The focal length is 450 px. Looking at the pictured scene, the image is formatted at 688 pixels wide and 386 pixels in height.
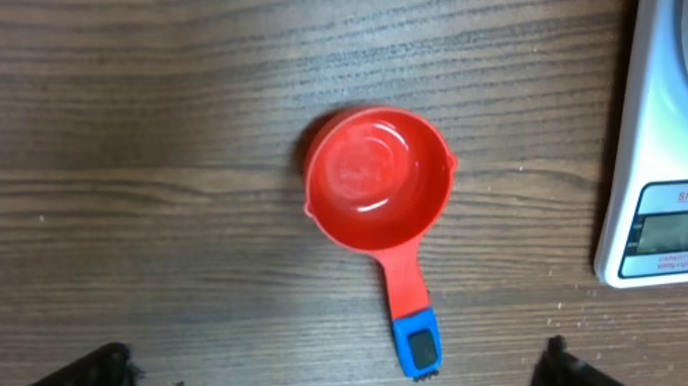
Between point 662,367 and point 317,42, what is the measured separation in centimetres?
28.8

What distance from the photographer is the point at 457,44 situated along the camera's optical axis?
21.2cm

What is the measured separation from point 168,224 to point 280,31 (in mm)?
102

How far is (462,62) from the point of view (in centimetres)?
21.4

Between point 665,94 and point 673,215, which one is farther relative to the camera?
point 673,215

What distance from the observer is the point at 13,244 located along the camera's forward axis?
0.200m

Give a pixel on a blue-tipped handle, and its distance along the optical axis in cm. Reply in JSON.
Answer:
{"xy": [418, 342], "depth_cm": 22.7}

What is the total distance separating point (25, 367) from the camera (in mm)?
213

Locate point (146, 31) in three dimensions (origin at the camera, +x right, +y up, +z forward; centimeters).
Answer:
(-8.3, 6.8, 19.0)

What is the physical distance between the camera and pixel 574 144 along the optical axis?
233mm

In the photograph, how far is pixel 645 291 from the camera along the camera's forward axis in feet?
0.860

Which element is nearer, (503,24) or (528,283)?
(503,24)

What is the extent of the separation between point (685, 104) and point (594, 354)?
0.151 m

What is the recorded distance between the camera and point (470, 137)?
0.223 meters

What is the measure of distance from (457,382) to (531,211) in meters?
0.107

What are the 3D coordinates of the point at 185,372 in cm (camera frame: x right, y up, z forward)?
(-8.2, -9.3, 22.7)

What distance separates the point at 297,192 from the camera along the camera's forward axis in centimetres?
21.6

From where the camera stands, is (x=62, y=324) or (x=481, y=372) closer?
(x=62, y=324)
